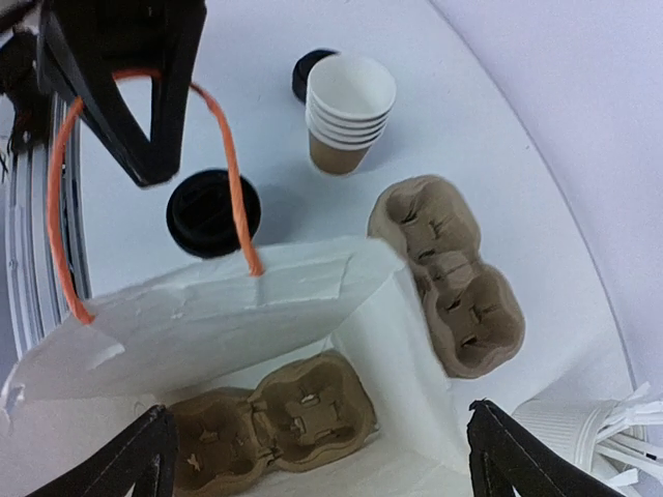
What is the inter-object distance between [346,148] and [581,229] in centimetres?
44.7

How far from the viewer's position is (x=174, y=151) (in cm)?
12.3

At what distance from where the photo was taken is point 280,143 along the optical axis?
1.494ft

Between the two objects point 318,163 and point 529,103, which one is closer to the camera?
point 318,163

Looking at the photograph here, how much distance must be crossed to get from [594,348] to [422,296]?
1.132ft

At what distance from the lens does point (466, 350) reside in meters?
0.341

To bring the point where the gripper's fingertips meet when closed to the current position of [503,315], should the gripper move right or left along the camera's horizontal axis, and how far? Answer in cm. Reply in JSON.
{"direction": "right", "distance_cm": 18.7}

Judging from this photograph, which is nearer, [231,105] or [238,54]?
[231,105]

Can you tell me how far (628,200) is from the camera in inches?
15.78

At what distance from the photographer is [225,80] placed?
481 millimetres

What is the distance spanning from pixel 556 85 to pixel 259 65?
48.5cm

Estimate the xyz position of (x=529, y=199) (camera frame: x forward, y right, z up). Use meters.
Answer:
(0.488, 0.320, 0.078)

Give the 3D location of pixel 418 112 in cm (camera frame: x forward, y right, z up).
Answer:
(50.8, 14.4, 21.0)

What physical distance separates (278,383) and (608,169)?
55.2 cm

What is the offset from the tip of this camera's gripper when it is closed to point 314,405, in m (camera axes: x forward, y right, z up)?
(0.210, -0.008, -0.090)

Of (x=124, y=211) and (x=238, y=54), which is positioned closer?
(x=124, y=211)

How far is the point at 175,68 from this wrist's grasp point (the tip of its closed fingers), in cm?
13.7

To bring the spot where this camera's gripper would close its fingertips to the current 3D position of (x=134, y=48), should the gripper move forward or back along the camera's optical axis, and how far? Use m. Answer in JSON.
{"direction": "forward", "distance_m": 0.022}

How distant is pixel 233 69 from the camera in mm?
489

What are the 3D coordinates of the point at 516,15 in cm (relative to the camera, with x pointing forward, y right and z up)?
(46.5, 33.5, 40.9)

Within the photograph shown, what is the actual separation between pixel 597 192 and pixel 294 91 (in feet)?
1.649

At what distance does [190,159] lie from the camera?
16.93 inches

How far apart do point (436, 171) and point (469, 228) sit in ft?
0.491

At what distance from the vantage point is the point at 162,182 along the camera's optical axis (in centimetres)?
12.3

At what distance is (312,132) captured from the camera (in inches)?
14.51

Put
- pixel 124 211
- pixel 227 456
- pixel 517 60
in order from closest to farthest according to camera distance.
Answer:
pixel 227 456 → pixel 124 211 → pixel 517 60

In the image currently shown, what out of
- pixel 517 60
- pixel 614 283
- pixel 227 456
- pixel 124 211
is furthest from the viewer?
pixel 517 60
